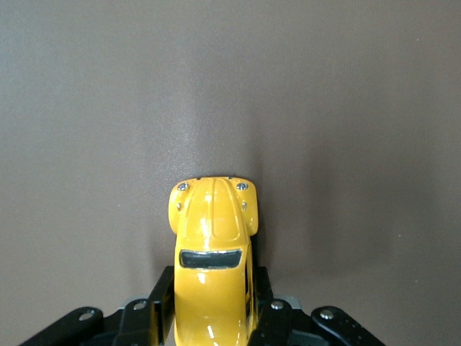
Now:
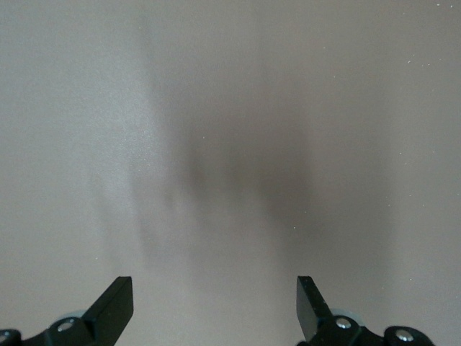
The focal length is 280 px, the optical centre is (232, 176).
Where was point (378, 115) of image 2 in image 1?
out of view
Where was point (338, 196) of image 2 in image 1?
out of view
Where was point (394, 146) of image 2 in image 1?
out of view
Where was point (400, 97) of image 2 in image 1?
out of view
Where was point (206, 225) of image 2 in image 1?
out of view
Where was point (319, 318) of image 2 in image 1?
on the gripper
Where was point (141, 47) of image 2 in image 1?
[121, 232]
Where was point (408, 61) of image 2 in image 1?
out of view
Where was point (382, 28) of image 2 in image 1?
out of view
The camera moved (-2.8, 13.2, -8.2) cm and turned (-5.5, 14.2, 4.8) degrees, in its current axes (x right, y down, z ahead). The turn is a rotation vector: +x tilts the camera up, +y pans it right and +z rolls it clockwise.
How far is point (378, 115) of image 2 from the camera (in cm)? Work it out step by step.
Same point in image 1: out of view, so can't triangulate
Depth ≈ 27.6 cm
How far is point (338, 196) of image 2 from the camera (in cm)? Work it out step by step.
Same point in image 1: out of view, so can't triangulate
Depth ≈ 28.0 cm
